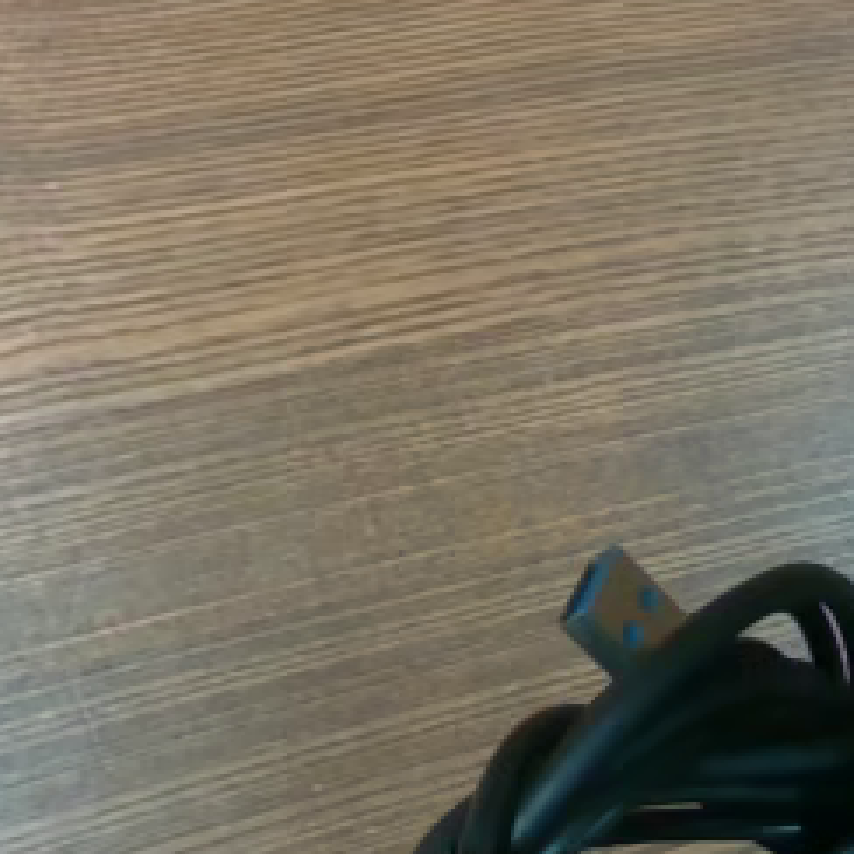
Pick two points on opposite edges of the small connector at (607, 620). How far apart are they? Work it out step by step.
Physical span: about 1.1 cm
Edges: (581, 647), (650, 578)
Apparent span = sqrt((650 - 581)^2 + (647 - 578)^2) = 98 px
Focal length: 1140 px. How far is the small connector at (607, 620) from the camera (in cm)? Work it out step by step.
Depth = focal length * physical span / apparent span = 1140 * 1.1 / 98 = 12.8 cm
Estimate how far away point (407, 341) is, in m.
0.256
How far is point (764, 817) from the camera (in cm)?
12.1
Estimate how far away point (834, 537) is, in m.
0.275
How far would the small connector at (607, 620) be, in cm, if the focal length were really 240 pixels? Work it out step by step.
Depth = focal length * physical span / apparent span = 240 * 1.1 / 98 = 2.7 cm
